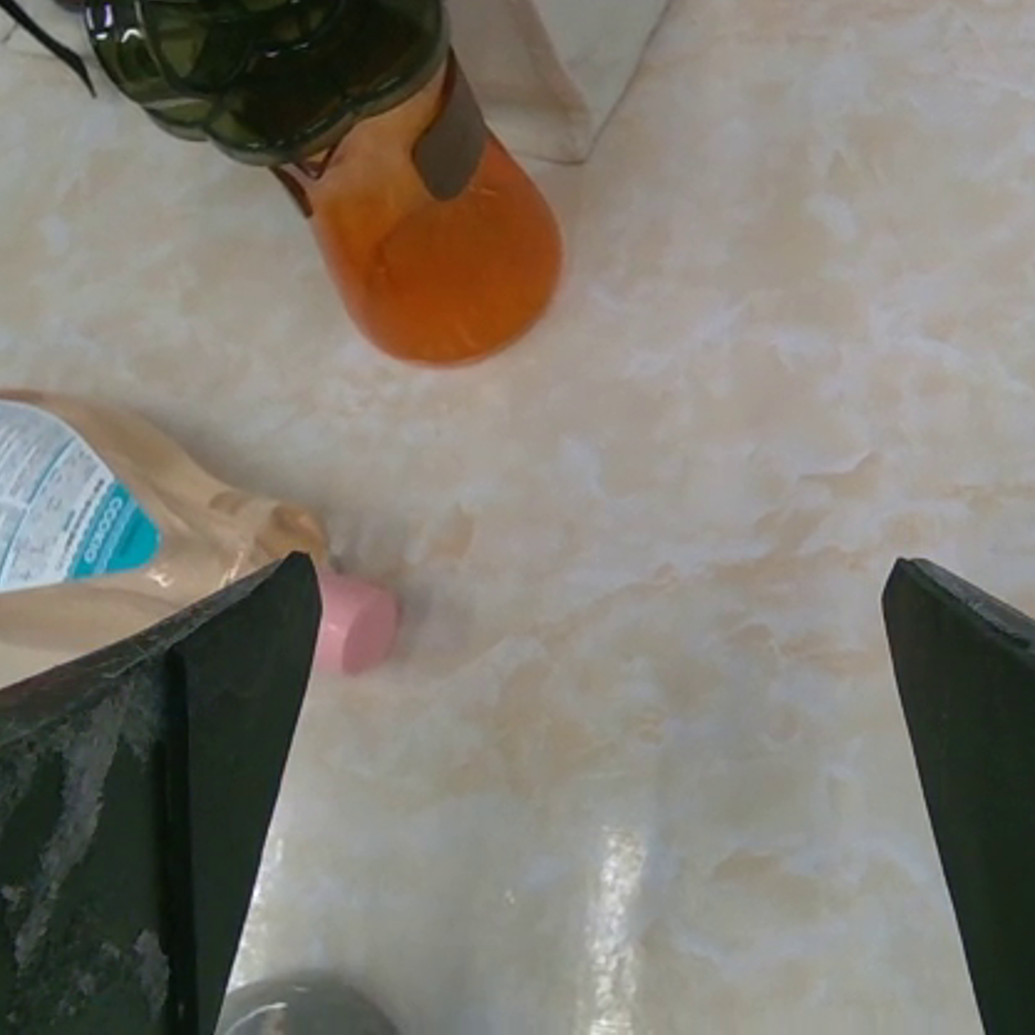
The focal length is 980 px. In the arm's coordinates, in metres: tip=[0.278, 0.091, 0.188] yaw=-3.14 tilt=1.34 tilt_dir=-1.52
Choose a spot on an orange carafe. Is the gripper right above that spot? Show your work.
Orange carafe: at (445, 279)
Where the gripper would land: (716, 759)
Gap right in the image ≈ -0.084 m
Gap up in the image ≈ 0.155 m
Image right, in the arm's axes = (cos(yaw), sin(yaw)) = (cos(-3.14), sin(-3.14)) = (-1.000, -0.002)
Image up, in the arm's axes = (-sin(yaw), cos(yaw)) = (0.002, -1.000)
Move = gap right · image right + gap up · image up = -0.084 · (-1.000, -0.002) + 0.155 · (0.002, -1.000) = (0.084, -0.155) m
Goal = tip + move = (0.278, 0.091) + (0.084, -0.155) = (0.362, -0.064) m
Distance to move = √(0.084² + (-0.155)²) = 0.176 m
Lined up (within 0.02 m)? 0.176 ≥ 0.02, so no
